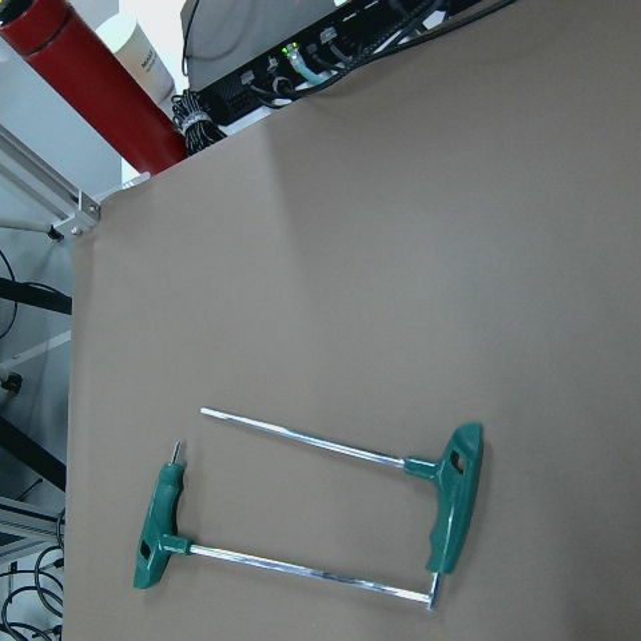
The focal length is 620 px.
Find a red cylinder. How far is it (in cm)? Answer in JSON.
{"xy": [43, 30], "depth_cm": 51.7}
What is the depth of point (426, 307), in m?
0.399
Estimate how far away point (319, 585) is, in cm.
35.6
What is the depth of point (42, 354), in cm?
174.7
